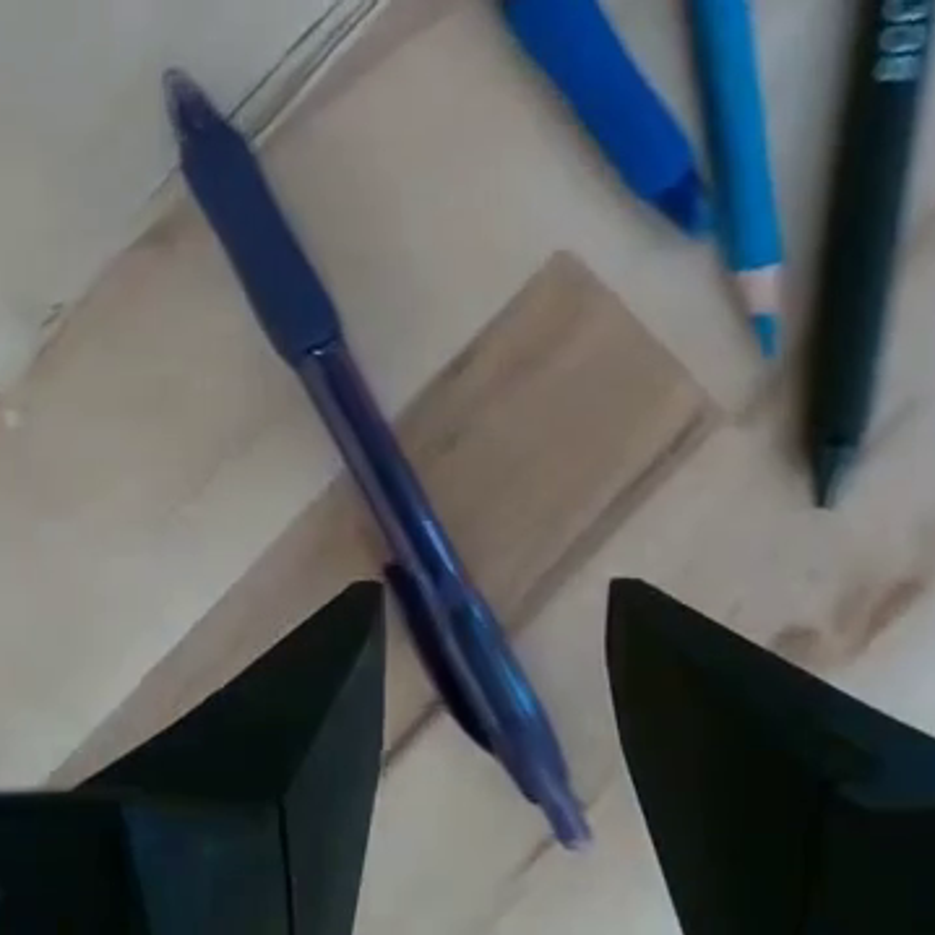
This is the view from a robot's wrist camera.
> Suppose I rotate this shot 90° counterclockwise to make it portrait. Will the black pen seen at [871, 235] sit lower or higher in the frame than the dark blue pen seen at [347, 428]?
higher
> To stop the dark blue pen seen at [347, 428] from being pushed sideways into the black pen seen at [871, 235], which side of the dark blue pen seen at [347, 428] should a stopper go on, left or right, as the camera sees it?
right
